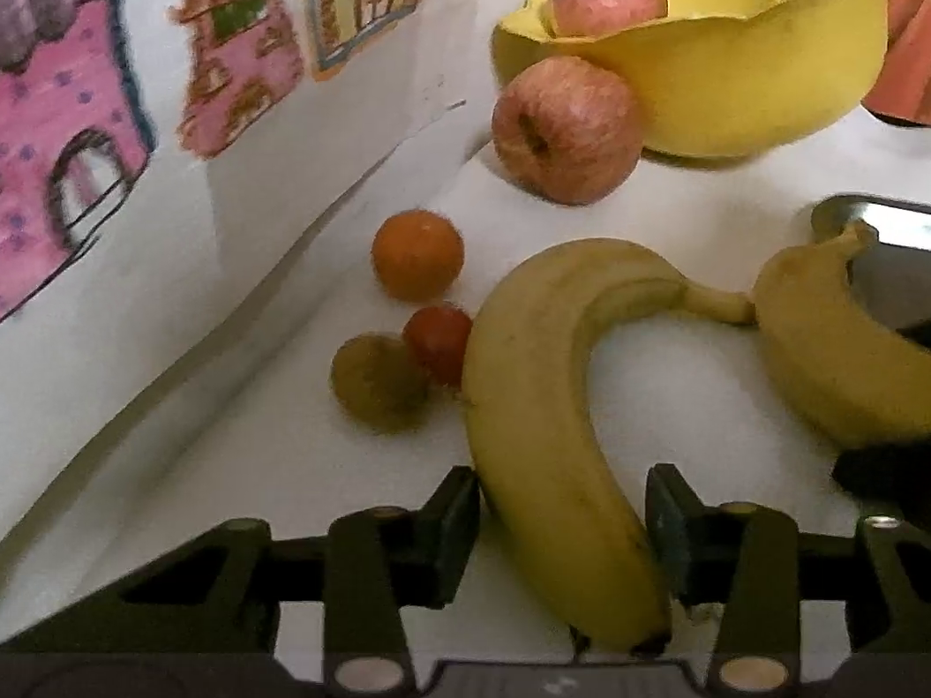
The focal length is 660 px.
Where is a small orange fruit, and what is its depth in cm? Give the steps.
Position in the image: (416, 253)
Edge pixels: (374, 270), (462, 241)
Span in the image = sqrt((462 - 374)^2 + (270 - 241)^2) = 93 px
Actual span ≈ 3.3 cm
Depth = focal length * actual span / span in the image = 660 * 3.3 / 93 = 23.4 cm
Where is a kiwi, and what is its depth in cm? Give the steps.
Position in the image: (377, 381)
Edge pixels: (345, 410), (414, 361)
Span in the image = sqrt((414 - 345)^2 + (410 - 361)^2) = 85 px
Actual span ≈ 2.4 cm
Depth = focal length * actual span / span in the image = 660 * 2.4 / 85 = 18.6 cm
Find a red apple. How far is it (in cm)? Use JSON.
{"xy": [567, 126], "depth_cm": 25.9}
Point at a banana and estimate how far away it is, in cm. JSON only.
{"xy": [578, 540], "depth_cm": 13.0}
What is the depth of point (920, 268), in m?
0.281
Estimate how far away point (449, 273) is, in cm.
23.0
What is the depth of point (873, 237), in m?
0.260
